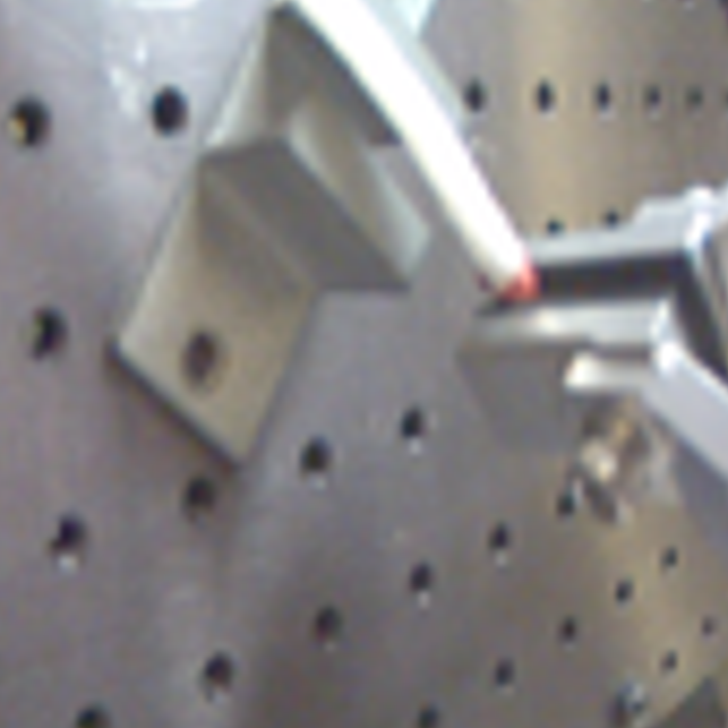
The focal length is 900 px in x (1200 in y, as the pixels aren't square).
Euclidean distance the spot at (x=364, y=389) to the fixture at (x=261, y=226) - 36 mm
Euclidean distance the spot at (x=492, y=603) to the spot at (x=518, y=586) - 9 mm
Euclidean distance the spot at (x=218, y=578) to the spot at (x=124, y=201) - 52 mm
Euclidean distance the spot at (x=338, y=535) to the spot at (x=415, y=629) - 28 mm
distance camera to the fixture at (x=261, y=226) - 153 mm
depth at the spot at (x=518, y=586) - 210 mm
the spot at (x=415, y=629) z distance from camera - 188 mm
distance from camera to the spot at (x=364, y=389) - 176 mm
